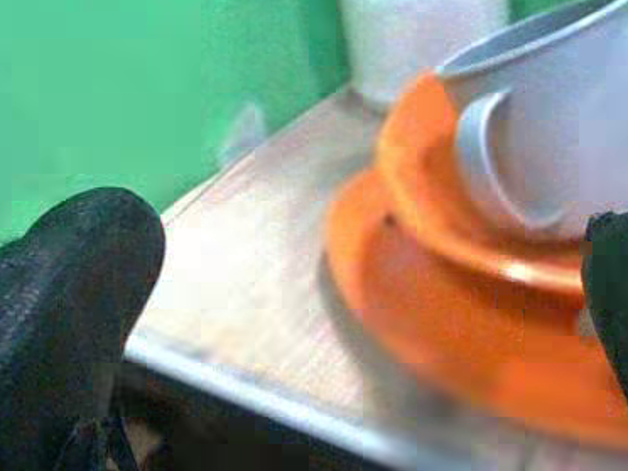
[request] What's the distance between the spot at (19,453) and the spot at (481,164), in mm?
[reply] It's about 197 millimetres.
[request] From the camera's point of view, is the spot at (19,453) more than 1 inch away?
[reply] Yes
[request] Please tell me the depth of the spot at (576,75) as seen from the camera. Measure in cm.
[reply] Looks like 24 centimetres.
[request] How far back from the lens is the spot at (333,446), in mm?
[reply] Approximately 250 millimetres.
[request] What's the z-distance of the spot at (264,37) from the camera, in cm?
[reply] 42 centimetres, roughly.
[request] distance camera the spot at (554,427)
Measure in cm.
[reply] It's about 21 centimetres away.
